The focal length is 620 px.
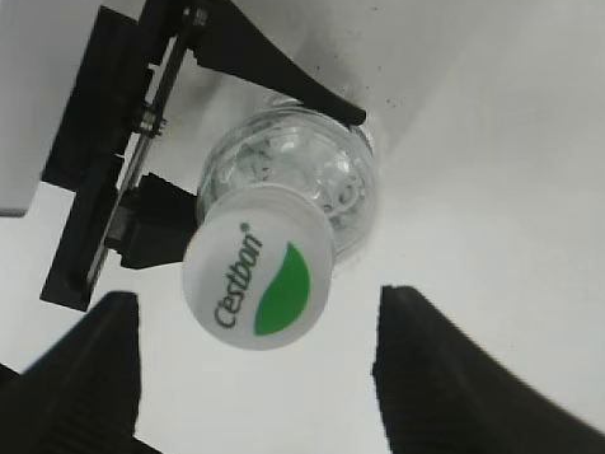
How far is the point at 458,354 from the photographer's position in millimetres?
93

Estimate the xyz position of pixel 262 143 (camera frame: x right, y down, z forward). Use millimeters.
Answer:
(-12, -26, 193)

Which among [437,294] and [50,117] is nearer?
[50,117]

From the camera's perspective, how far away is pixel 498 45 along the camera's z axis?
27.8cm

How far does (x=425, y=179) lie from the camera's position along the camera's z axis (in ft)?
0.97

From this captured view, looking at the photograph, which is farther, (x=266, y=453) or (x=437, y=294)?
(x=266, y=453)

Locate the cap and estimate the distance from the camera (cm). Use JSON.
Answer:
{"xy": [259, 284], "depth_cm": 12.9}

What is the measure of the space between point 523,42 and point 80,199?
0.648 feet

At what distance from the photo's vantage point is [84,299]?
24.0 cm

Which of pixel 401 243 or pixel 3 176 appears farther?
pixel 401 243

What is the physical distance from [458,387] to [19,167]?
0.11 metres

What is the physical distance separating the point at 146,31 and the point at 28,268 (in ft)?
0.58

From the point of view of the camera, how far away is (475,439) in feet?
0.25

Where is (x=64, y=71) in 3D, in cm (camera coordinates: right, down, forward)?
(-5.5, -3.6, 14.0)

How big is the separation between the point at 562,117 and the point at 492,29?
50 mm

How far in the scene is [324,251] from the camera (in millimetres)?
131

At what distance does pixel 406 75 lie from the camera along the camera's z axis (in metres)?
0.28

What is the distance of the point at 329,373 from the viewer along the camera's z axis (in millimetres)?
326
